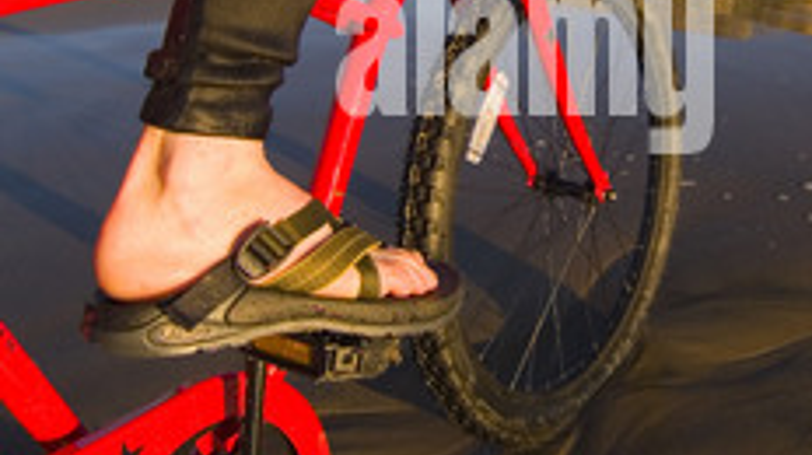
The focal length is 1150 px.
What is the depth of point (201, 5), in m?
0.786
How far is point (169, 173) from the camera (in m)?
0.814
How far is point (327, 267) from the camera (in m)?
0.886
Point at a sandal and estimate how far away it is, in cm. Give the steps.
Location: (274, 302)
Edges: (85, 323), (453, 271)
Apparent size = sqrt((453 - 85)^2 + (323 - 271)^2) = 372 px
Actual size ≈ 27.3 cm
Depth = focal length * actual size / apparent size = 1150 * 27.3 / 372 = 84.4 cm
